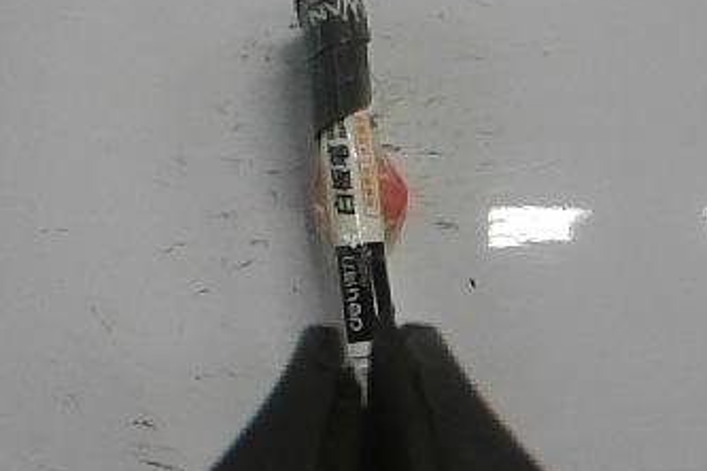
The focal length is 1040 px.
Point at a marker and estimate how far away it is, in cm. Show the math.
Pixel: (334, 20)
Edge pixels: (322, 181), (379, 173)
Apparent size = √((379 − 322)² + (181 − 173)²) = 58 px
Real size ≈ 1.7 cm
Depth = focal length × real size ÷ apparent size = 1040 × 1.7 ÷ 58 = 30.5 cm
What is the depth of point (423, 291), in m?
0.32
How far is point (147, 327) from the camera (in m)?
0.33
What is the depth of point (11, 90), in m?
0.34
